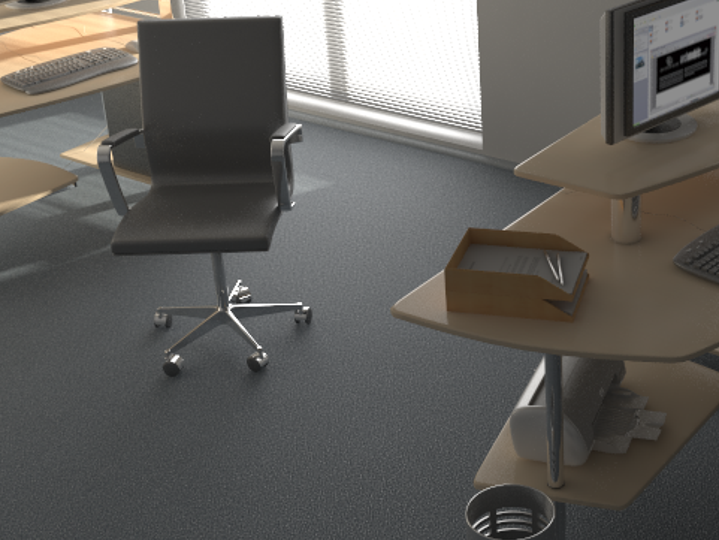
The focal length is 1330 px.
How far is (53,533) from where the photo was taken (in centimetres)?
379

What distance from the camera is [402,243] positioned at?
5.18 metres

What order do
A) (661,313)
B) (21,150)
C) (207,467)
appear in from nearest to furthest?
(661,313) < (207,467) < (21,150)

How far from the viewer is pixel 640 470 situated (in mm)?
3322

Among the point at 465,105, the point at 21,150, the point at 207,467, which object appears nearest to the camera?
the point at 207,467

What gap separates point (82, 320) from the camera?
15.9ft

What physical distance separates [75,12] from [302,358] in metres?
1.72

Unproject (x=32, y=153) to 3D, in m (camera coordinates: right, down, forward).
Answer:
(-1.52, -0.55, 6.32)

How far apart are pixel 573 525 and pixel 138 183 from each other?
2.98 m

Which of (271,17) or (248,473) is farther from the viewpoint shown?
(271,17)

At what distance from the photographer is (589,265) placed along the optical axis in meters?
3.34

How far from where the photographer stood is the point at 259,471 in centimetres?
395

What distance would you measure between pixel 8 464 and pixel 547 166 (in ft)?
6.06

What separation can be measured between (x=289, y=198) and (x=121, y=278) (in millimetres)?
1116

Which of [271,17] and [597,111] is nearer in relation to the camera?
[271,17]

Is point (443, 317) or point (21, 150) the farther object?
point (21, 150)

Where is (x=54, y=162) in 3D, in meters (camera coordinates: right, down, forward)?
(-1.39, -0.50, 6.20)

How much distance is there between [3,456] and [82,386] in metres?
0.40

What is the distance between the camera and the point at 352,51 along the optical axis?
6.18 m

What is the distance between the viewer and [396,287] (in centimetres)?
486

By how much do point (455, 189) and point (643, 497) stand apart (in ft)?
7.16

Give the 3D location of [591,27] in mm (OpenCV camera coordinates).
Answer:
(922, -964, 5183)

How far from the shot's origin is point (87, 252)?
534cm
